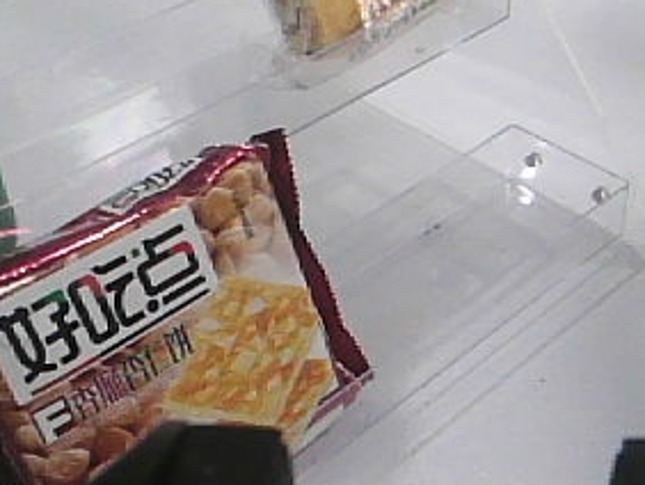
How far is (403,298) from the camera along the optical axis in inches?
20.84

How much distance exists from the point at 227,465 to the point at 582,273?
0.442m

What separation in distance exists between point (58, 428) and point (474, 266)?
0.730ft

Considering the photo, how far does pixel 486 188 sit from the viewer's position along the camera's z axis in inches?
23.20

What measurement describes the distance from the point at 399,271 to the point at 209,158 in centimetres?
14.3

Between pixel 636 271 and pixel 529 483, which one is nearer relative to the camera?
pixel 529 483

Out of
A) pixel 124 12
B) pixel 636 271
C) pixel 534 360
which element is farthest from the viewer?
pixel 124 12

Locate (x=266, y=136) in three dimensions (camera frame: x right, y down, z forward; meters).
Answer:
(-0.021, -0.041, 0.442)

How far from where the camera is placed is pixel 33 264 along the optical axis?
39.0 cm

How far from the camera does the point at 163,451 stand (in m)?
0.107

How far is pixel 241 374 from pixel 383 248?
0.459 ft

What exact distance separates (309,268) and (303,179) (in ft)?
0.535

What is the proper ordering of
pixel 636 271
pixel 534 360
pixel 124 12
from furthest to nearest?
pixel 124 12
pixel 636 271
pixel 534 360

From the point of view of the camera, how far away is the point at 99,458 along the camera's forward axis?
0.412 meters

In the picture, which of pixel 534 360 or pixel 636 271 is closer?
pixel 534 360

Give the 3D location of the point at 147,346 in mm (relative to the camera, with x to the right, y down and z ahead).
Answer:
(-63, 38, 416)

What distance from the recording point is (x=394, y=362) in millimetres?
498

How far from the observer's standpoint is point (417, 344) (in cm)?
50.5

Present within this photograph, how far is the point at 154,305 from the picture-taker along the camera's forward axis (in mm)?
416

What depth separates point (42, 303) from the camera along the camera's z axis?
388mm

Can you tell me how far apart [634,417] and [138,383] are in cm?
20.1

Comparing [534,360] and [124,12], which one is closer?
[534,360]

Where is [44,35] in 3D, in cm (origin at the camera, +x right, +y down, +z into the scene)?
(-17.8, -13.4, 75.7)
